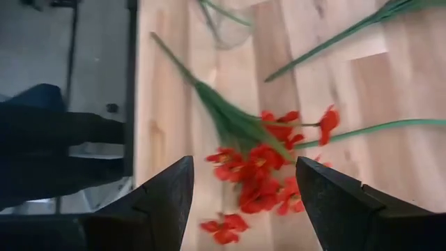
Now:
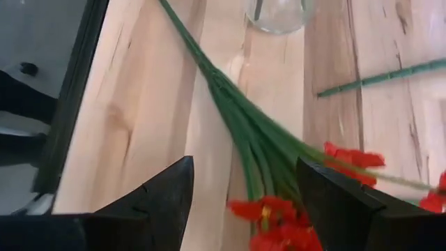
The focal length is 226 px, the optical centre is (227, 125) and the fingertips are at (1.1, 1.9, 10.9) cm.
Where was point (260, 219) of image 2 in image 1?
[221, 161]
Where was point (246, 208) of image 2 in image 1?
[213, 157]
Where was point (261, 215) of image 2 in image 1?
[221, 159]
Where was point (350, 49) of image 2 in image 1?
[284, 42]
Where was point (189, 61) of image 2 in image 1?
[186, 83]
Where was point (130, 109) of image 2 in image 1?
[160, 120]
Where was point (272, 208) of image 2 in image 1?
[228, 154]
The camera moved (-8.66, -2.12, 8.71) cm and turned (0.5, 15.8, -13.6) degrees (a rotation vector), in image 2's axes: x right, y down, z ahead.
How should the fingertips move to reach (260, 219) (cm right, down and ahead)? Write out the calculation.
In image 1: (221, 161)
Lens distortion: small
With the camera's turn undone = (221, 161) rotated by (-0.5, -15.8, 13.6) degrees = (148, 155)
Disparity in x = 148 - 260 = -112 px
Pixels from centre = 148 - 227 = -79 px
Depth = (focal length * move right - pixels from centre * move ahead) / disparity = (226 * (-8.66) - (-79) * 8.71) / (-112) = (-1957.16 - (-688.09)) / (-112) = -1269.07 / (-112) = 11.3 cm
Right of the camera = (x - centre x) * depth / focal length = (260 - 227) * 11.3 / 226 = 1.7 cm
Down from the camera = (y - centre y) * depth / focal length = (219 - 125) * 11.3 / 226 = 4.7 cm
From the fingertips = (right, down, depth) - fingertips = (1.7, 4.7, 11.3) - (1.1, 1.9, 10.9) = (0.6, 2.8, 0.4) cm
If I closed now, would that point be between the fingertips? no
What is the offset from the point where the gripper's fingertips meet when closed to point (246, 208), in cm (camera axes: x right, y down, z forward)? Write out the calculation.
In image 1: (213, 157)
Lens distortion: small
With the camera's turn undone = (213, 157) rotated by (-0.5, -15.8, 13.6) degrees = (140, 149)
Disparity in x = 140 - 246 = -106 px
Pixels from centre = 140 - 227 = -87 px
Depth = (focal length * move right - pixels from centre * move ahead) / disparity = (226 * (-8.66) - (-87) * 8.71) / (-106) = (-1957.16 - (-757.77)) / (-106) = -1199.39 / (-106) = 11.3 cm
Right of the camera = (x - centre x) * depth / focal length = (246 - 227) * 11.3 / 226 = 1.0 cm
Down from the camera = (y - centre y) * depth / focal length = (208 - 125) * 11.3 / 226 = 4.2 cm
From the fingertips = (right, down, depth) - fingertips = (1.0, 4.2, 11.3) - (1.1, 1.9, 10.9) = (-0.1, 2.3, 0.4) cm
If I closed now, would that point be between the fingertips? no
